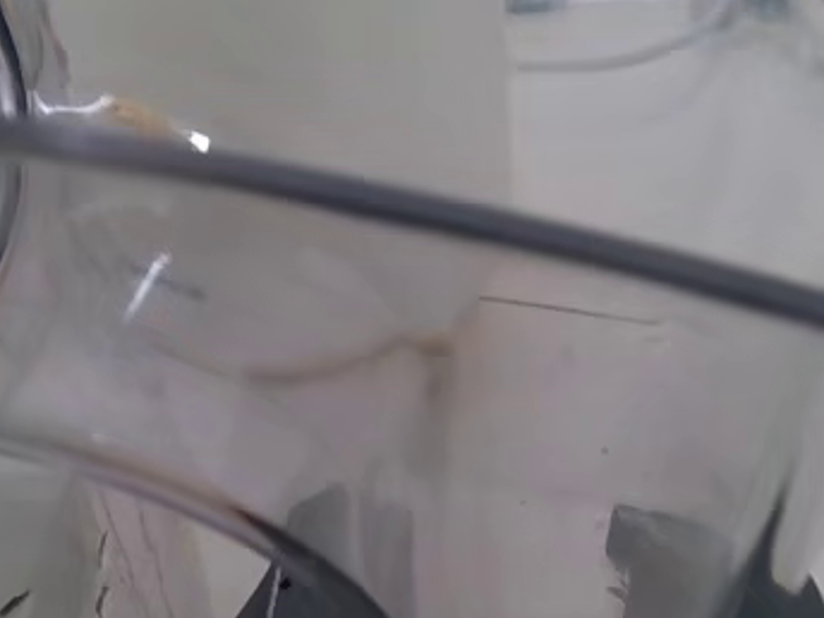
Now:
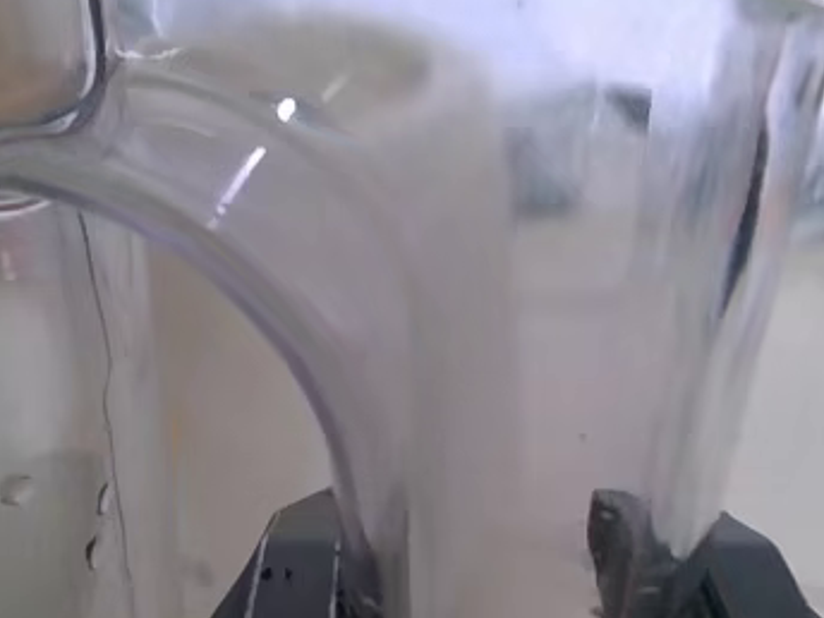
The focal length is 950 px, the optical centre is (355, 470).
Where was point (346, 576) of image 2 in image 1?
on the gripper
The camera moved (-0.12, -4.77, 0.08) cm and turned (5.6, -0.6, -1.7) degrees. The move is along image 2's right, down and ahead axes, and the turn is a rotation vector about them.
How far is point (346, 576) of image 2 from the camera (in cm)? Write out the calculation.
In image 1: it moves with the camera, so can't triangulate
Depth by eye ≈ 7.3 cm
